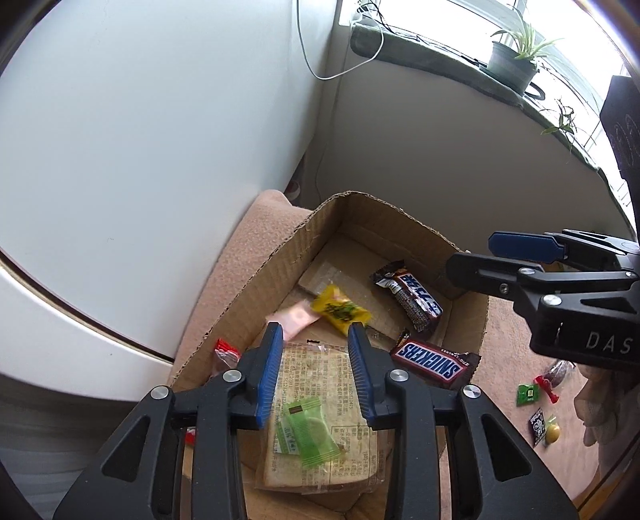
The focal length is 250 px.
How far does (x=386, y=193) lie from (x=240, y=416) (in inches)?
28.51

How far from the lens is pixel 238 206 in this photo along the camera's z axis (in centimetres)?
25.7

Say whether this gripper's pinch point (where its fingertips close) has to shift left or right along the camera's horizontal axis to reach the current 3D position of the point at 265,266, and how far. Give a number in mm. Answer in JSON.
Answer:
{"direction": "left", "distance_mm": 33}

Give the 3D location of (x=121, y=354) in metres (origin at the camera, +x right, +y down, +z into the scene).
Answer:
(-0.117, 0.053, 0.106)

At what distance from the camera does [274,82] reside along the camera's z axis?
0.753 feet

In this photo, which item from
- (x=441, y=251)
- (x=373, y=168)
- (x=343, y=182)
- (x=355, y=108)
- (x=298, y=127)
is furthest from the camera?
(x=343, y=182)

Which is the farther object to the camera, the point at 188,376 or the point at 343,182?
the point at 343,182

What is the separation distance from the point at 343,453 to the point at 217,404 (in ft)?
0.344

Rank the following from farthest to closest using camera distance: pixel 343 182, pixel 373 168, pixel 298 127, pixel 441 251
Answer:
1. pixel 343 182
2. pixel 373 168
3. pixel 298 127
4. pixel 441 251

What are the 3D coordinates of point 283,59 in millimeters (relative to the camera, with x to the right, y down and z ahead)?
(-39, -251, 220)

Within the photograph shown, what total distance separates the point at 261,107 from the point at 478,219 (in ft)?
2.410

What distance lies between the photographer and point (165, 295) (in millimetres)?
157

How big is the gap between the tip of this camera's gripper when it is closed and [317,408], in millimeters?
55

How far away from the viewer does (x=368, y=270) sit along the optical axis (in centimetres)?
23.4

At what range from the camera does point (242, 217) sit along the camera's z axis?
0.276 meters

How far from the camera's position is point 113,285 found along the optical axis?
0.326ft

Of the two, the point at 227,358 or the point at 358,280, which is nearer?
the point at 227,358

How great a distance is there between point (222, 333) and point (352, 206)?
0.518ft

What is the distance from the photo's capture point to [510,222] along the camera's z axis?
2.024ft

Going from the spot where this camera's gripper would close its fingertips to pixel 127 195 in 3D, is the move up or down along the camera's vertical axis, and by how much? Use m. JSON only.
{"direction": "up", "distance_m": 0.072}

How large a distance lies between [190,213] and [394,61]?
1.679 feet

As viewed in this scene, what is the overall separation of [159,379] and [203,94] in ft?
0.707

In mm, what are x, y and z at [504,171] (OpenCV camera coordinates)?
(513, -257, 487)

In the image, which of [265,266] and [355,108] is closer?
[265,266]

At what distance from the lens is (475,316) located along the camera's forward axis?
0.175 metres

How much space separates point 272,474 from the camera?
0.363ft

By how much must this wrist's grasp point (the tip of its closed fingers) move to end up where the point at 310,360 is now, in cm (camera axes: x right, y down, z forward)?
(-0.3, 2.9, 2.7)
